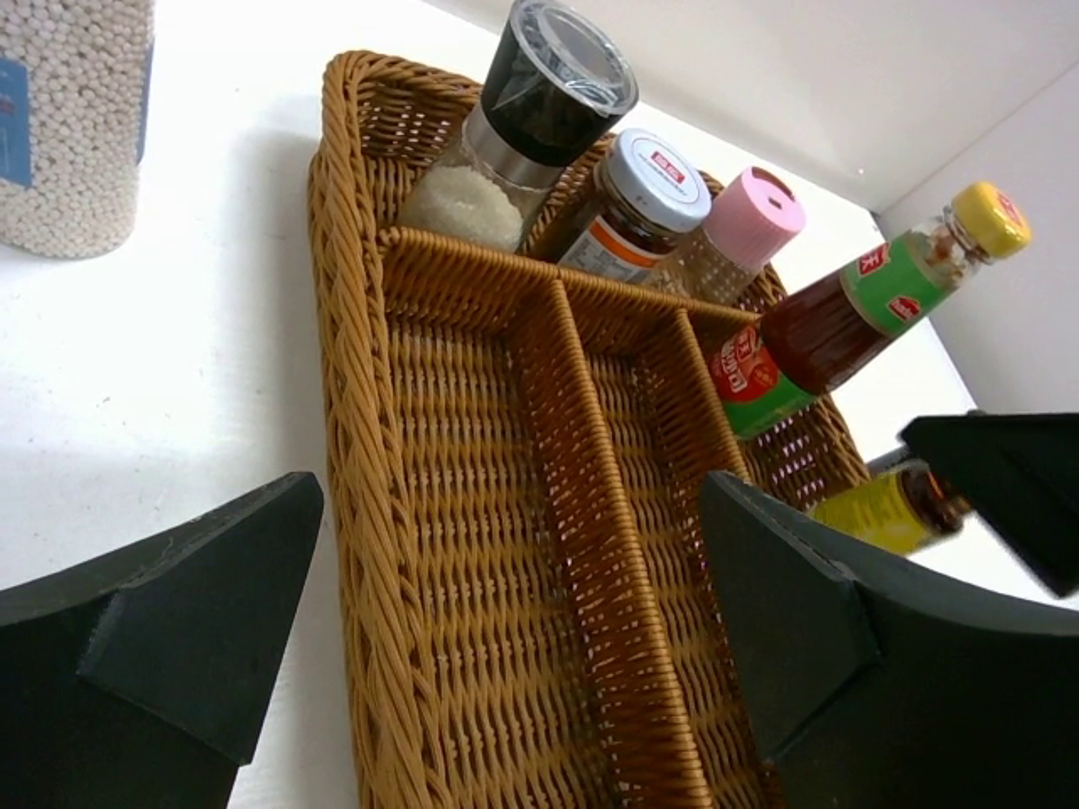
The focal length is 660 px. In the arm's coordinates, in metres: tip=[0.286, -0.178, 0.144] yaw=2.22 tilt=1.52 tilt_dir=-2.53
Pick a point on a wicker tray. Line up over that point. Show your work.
Wicker tray: pixel (526, 425)
Where the gripper would land: (390, 587)
Offset right in the image ≈ 0.075 m
Offset up in the image ≈ 0.114 m
Image right, in the arm's axes = (cos(yaw), sin(yaw)) = (cos(2.22), sin(2.22)) = (-0.605, 0.797)
Image up, in the arm's axes = (-sin(yaw), cos(yaw)) = (-0.797, -0.605)
Move = offset right × image right + offset up × image up = 0.075 × (-0.605, 0.797) + 0.114 × (-0.797, -0.605) = (-0.136, -0.009) m
Goal = tip + move = (0.286, -0.178) + (-0.136, -0.009) = (0.150, -0.187) m
Length of the move = √((-0.136)² + (-0.009)²) = 0.136 m
Lined up before moving (within 0.02 m)? 0.136 ≥ 0.02, so no
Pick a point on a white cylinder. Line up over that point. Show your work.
White cylinder: pixel (76, 58)
Where the gripper would land: (390, 587)
Offset right in the image ≈ -0.129 m
Offset up in the image ≈ 0.126 m
Image right, in the arm's axes = (cos(yaw), sin(yaw)) = (cos(2.22), sin(2.22)) = (-0.605, 0.797)
Image up, in the arm's axes = (-sin(yaw), cos(yaw)) = (-0.797, -0.605)
Move = offset right × image right + offset up × image up = -0.129 × (-0.605, 0.797) + 0.126 × (-0.797, -0.605) = (-0.022, -0.179) m
Goal = tip + move = (0.286, -0.178) + (-0.022, -0.179) = (0.264, -0.357) m
Length of the move = √((-0.022)² + (-0.179)²) = 0.180 m
Lined up before moving (within 0.02 m)? 0.180 ≥ 0.02, so no
